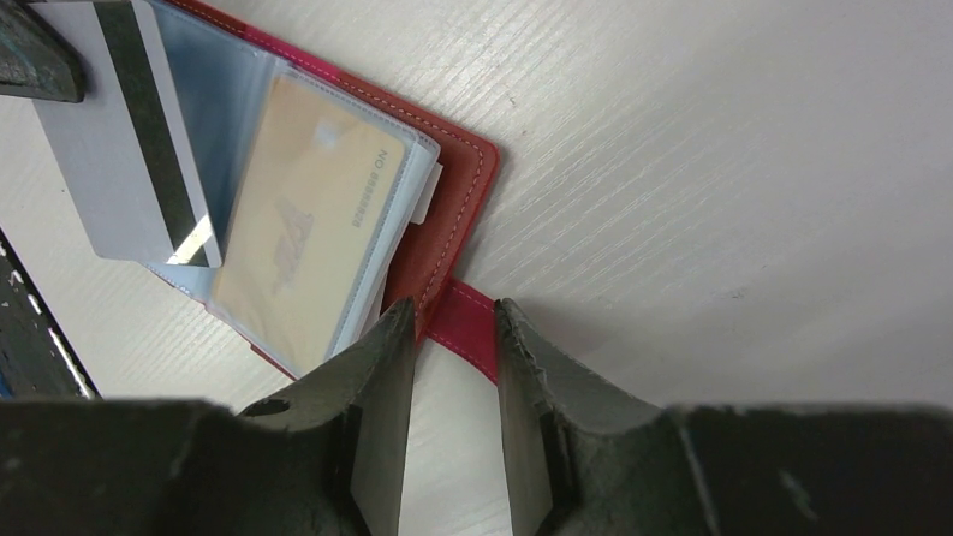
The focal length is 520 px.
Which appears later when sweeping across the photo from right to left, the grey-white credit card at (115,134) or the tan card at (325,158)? the grey-white credit card
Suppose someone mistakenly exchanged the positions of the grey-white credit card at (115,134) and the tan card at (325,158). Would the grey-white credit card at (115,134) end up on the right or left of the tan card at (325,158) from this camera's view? right
